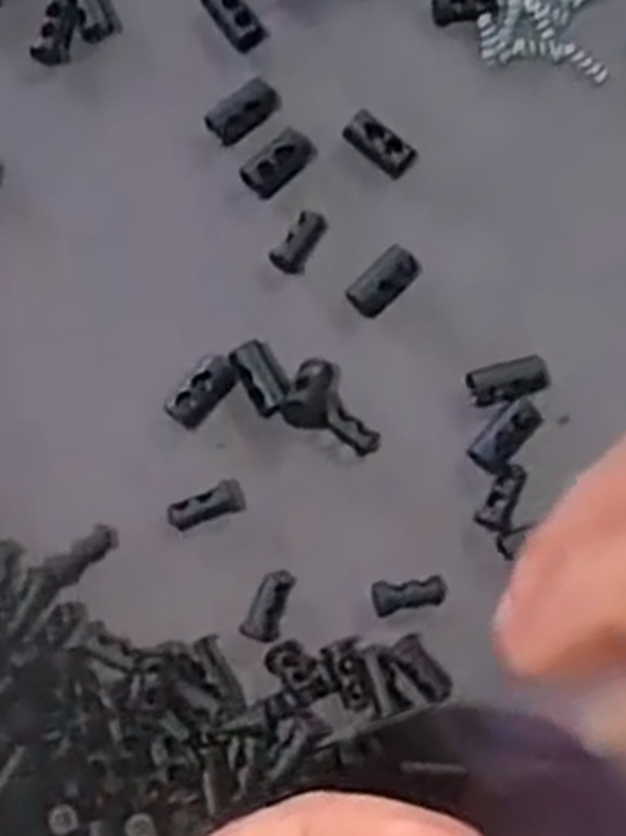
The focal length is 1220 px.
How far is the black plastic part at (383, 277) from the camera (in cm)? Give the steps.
Edges: (355, 309), (411, 253)
Actual size ≈ 2.0 cm
Size in pixels = √((411 - 355)² + (309 - 253)²) = 79 px
Depth = focal length · actual size / size in pixels = 1220 · 2.0 / 79 = 30.9 cm
